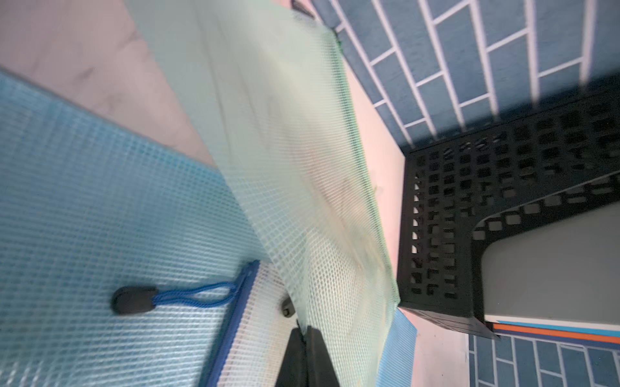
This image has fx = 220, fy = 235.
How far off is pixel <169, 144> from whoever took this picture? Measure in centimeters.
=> 12.7 centimeters
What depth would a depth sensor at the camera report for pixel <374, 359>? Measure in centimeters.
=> 23.4 centimeters
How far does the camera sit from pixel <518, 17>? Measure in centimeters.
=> 23.2 centimeters
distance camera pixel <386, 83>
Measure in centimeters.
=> 32.5 centimeters
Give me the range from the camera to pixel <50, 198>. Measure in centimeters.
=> 9.2 centimeters
